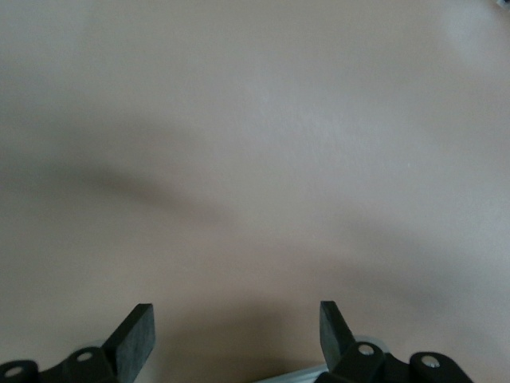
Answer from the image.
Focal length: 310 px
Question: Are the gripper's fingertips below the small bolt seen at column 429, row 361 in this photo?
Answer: No.

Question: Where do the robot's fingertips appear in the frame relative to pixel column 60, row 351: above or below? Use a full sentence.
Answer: In the frame, the robot's fingertips are above pixel column 60, row 351.

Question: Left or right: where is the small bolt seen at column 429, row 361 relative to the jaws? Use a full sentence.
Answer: With respect to the fingers, the small bolt seen at column 429, row 361 is located on the right.

